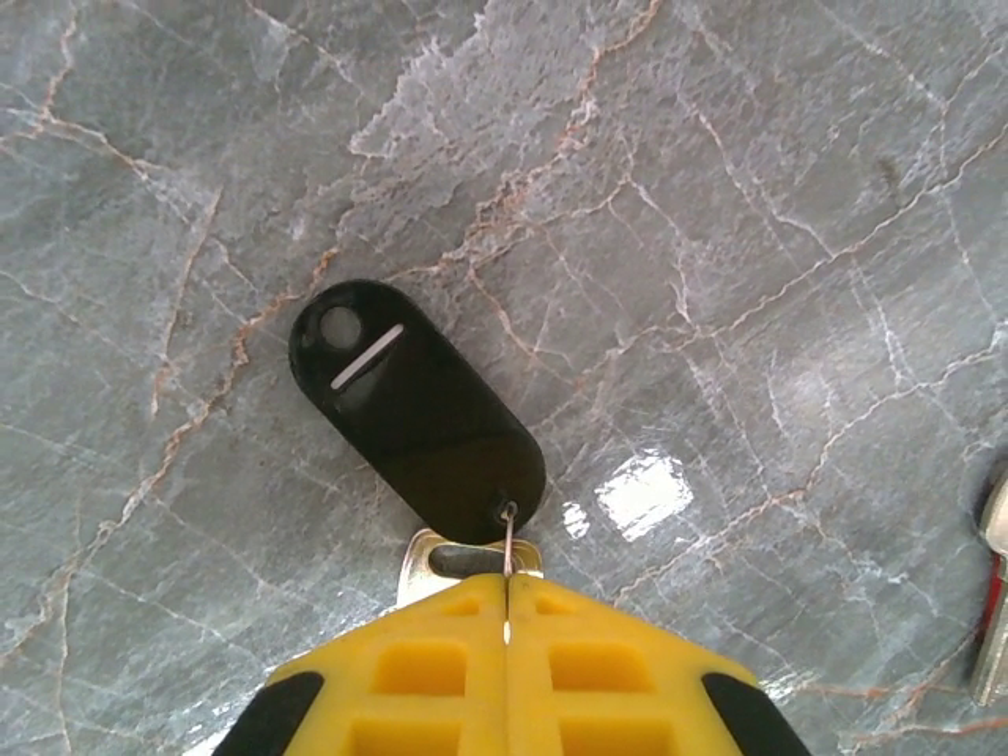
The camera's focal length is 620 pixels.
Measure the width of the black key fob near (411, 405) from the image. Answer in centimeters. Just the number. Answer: 2.2
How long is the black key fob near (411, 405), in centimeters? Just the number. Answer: 5.0
